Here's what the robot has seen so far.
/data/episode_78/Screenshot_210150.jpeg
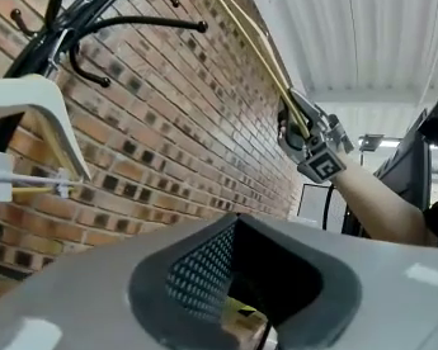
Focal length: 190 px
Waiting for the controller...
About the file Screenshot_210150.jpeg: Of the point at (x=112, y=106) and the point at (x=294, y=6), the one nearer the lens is the point at (x=112, y=106).
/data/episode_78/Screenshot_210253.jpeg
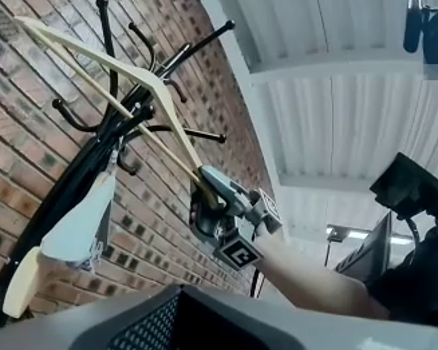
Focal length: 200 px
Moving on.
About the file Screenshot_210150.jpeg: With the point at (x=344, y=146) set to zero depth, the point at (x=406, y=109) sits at 137 cm.
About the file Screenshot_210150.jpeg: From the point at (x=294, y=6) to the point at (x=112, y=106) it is 166 cm.
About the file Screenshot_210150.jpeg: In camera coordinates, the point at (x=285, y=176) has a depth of 175 cm.
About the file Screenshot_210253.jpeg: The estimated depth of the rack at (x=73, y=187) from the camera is 25 cm.
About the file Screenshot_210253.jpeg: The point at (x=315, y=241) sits 353 cm from the camera.
